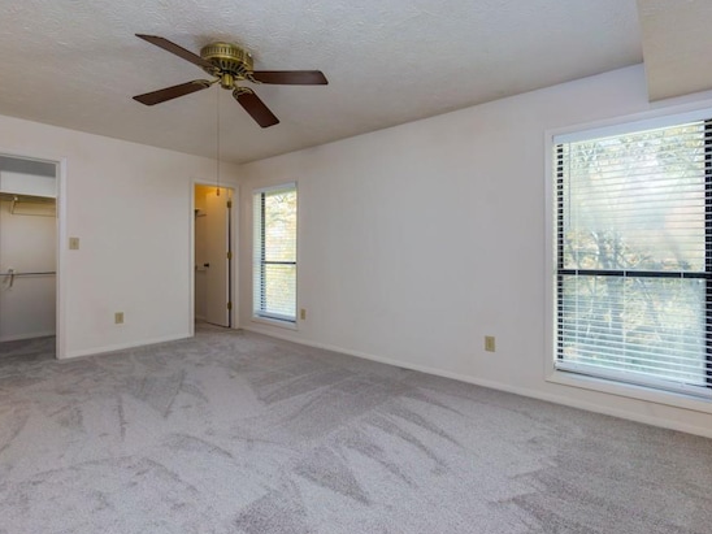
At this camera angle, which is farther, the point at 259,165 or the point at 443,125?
the point at 259,165

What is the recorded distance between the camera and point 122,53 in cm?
237

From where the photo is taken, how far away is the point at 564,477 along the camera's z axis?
186 cm

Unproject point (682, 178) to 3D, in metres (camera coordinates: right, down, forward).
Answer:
(2.06, -0.56, 2.40)

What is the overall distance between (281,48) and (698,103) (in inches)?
101

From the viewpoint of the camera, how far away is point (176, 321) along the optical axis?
476 cm

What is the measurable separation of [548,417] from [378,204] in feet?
7.78

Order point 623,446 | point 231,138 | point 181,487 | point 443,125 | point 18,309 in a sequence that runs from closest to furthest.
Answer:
point 181,487 < point 623,446 < point 443,125 < point 231,138 < point 18,309

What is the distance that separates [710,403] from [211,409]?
3.17 m

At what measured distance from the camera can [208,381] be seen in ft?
10.5

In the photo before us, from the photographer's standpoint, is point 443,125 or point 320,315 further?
point 320,315

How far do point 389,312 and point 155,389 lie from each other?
2162 millimetres

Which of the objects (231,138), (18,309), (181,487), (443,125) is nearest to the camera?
(181,487)

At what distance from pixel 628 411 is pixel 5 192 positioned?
21.8 ft

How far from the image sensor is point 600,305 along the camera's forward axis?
106 inches

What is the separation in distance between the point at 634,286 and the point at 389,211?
2094 millimetres

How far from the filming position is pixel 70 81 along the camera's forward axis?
108 inches

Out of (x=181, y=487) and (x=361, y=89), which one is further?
(x=361, y=89)

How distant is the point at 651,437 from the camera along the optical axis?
228 cm

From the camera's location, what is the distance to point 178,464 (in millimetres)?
1932

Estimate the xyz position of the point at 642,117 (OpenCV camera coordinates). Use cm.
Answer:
(187, -98, 248)

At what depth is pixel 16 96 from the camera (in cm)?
303

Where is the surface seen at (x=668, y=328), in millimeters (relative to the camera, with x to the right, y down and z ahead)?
(2026, 396, 2464)
